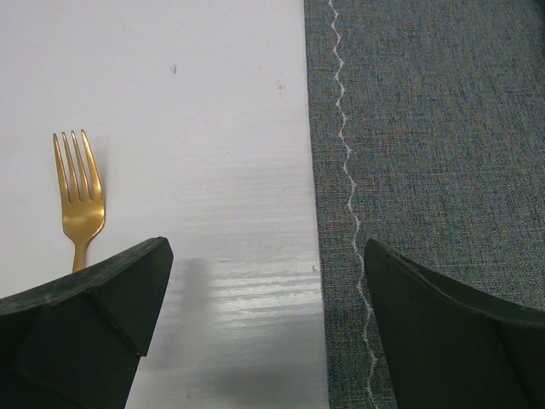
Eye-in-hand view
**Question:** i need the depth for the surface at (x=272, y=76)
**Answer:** Around 219 millimeters.

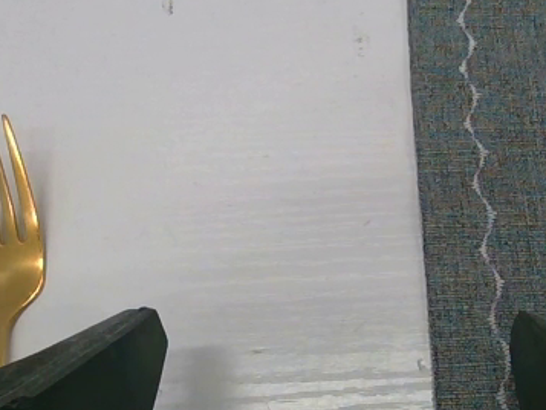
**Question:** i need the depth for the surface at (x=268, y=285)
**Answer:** Around 194 millimeters.

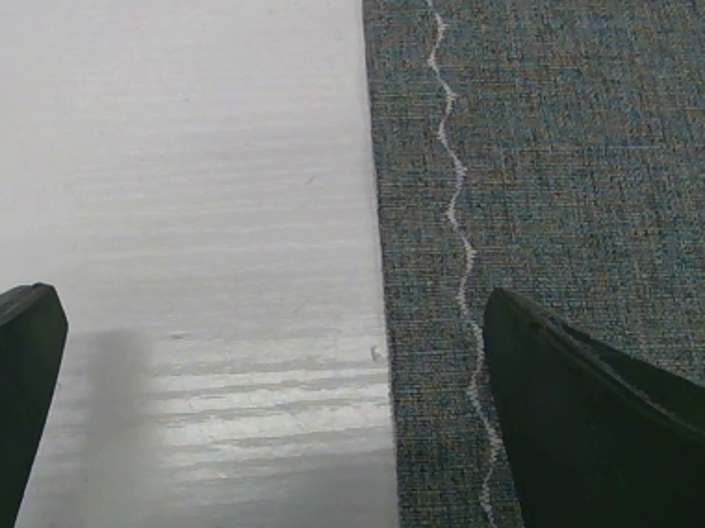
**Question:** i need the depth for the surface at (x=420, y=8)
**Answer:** Around 214 millimeters.

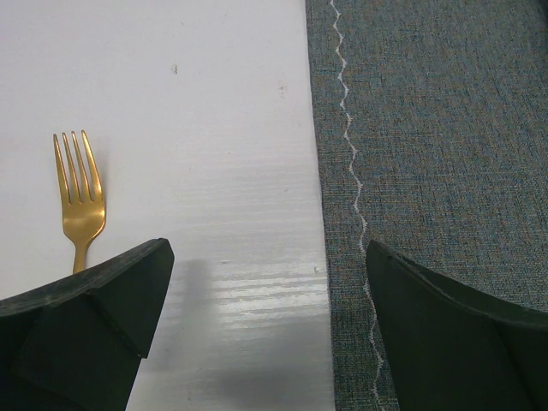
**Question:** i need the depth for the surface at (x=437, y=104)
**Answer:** Around 210 millimeters.

